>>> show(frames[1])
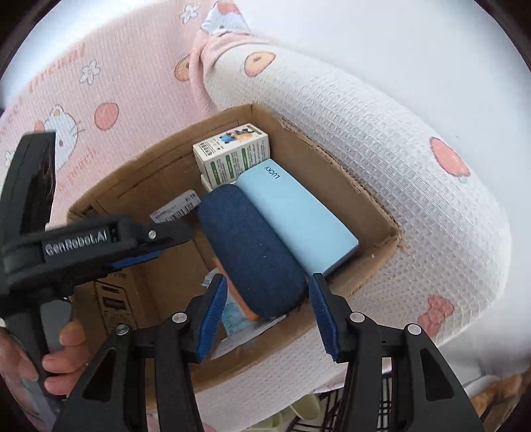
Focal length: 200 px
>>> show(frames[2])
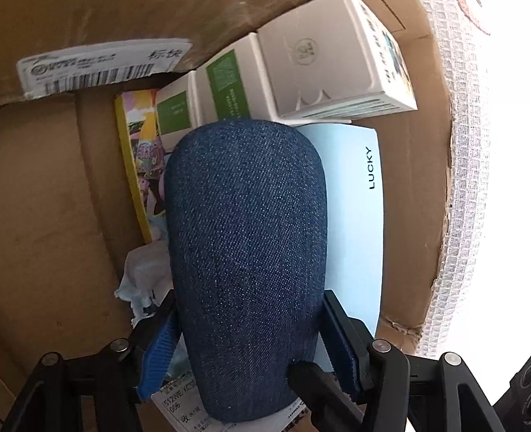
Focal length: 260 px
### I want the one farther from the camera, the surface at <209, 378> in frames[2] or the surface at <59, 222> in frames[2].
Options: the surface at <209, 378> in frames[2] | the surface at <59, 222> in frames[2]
the surface at <59, 222> in frames[2]

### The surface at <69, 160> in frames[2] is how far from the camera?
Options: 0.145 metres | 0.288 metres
0.145 metres

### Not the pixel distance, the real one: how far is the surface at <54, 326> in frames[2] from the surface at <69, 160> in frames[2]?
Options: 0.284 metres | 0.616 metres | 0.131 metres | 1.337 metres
0.131 metres

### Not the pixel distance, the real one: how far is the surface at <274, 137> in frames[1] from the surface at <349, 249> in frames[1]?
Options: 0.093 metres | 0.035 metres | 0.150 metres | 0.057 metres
0.150 metres

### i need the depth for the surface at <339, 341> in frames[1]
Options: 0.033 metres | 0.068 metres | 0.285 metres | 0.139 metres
0.068 metres

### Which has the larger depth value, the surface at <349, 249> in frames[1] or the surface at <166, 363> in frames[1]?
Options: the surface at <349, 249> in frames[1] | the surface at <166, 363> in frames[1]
the surface at <349, 249> in frames[1]

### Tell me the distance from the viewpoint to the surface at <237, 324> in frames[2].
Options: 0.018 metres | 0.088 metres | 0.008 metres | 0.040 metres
0.088 metres

